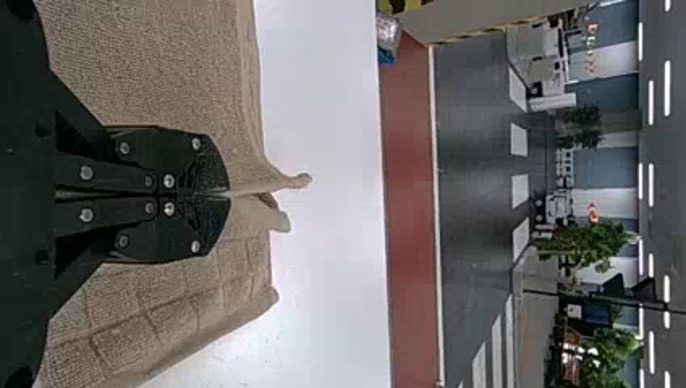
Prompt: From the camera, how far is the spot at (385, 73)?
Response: 2.40 m

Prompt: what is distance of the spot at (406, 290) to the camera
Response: 2.67 m

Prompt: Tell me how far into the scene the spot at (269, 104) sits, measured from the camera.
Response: 0.33 m

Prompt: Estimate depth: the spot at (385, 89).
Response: 2.40 m

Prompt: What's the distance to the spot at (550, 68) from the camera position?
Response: 7.37 m

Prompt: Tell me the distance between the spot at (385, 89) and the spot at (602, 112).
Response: 14.11 m

